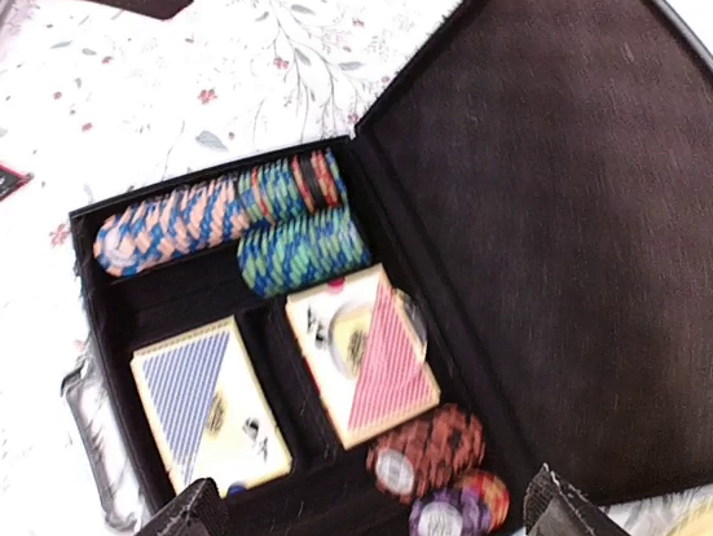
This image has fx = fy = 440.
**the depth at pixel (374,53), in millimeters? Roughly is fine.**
Roughly 394 millimetres.

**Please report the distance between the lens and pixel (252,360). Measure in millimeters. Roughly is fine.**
Roughly 246 millimetres.

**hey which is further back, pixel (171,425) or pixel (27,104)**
Pixel (27,104) is farther.

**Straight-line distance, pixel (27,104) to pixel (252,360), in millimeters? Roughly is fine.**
It's about 312 millimetres.

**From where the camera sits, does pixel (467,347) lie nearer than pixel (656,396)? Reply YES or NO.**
NO

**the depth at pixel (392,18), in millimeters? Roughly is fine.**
That's 425 millimetres.

